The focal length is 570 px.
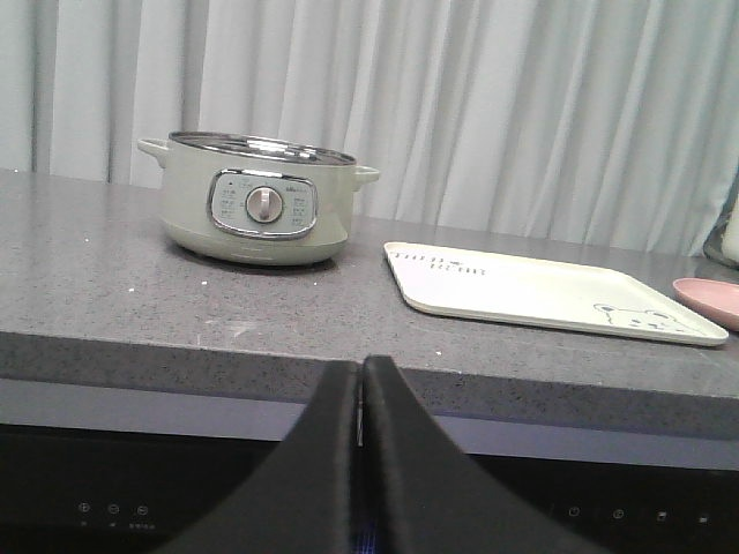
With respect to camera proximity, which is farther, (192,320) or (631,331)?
(631,331)

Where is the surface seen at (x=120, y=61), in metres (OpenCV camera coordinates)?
(-0.412, -0.336, 1.023)

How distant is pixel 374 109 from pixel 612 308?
0.56 m

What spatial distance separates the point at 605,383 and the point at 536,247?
22.10 inches

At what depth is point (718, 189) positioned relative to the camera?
115.4 centimetres

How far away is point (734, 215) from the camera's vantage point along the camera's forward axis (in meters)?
1.11

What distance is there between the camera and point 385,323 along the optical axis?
571 millimetres

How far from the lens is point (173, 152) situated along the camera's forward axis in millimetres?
660

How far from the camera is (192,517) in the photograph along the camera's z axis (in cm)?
51.5

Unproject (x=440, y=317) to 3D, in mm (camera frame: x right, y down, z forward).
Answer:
(93, 72, 608)

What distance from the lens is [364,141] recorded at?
1064mm

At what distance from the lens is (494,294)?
70.1 centimetres

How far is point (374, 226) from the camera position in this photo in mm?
1009

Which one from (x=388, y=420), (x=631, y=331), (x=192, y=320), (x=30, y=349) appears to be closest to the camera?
(x=388, y=420)

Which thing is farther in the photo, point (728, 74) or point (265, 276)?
point (728, 74)

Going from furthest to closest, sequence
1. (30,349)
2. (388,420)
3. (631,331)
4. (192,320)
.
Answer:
(631,331) → (192,320) → (30,349) → (388,420)

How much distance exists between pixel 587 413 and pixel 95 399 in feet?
1.38

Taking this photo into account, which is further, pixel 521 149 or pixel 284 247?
pixel 521 149

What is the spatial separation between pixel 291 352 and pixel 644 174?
3.123ft

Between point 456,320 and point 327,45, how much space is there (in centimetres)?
62.9

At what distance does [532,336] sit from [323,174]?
0.29 meters

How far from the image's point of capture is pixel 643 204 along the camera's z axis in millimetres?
1161

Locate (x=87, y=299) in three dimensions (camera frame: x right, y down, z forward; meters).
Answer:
(-0.241, 0.044, 0.523)
